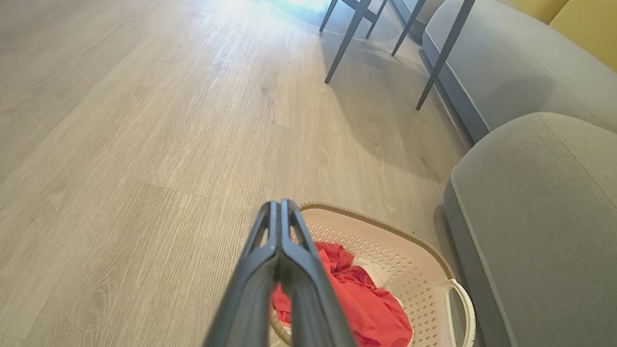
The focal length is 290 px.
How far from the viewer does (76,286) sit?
414 mm

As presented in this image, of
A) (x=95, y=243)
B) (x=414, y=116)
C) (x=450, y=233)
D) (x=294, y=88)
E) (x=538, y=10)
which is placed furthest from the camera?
(x=538, y=10)

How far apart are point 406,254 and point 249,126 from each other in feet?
1.69

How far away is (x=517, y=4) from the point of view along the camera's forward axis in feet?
5.85

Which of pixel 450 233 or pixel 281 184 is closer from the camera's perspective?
pixel 281 184

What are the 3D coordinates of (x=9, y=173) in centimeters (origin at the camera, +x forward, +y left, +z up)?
(49.4, 57.4, 0.0)

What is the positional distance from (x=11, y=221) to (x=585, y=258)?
0.91 meters

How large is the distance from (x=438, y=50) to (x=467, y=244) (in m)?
1.11

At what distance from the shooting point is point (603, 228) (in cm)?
43.2

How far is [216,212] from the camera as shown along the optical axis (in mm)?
582

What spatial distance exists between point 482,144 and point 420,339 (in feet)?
1.46

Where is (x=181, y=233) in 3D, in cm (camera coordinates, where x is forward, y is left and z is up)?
(52.7, 24.0, -11.3)

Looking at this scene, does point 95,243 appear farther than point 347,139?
No

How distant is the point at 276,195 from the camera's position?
2.195 ft

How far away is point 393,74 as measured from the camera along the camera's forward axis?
132.4 cm

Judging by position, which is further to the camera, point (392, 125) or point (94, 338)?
point (392, 125)

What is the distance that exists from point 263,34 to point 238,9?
209mm

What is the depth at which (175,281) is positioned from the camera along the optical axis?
46.7cm

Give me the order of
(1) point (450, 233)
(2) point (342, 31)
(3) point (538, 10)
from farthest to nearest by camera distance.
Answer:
(3) point (538, 10), (2) point (342, 31), (1) point (450, 233)

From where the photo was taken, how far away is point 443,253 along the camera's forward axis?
71.6 cm

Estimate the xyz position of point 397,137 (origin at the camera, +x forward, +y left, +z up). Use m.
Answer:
(0.996, -0.299, 0.123)

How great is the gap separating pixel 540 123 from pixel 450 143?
19.15 inches

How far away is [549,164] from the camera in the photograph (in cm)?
53.0
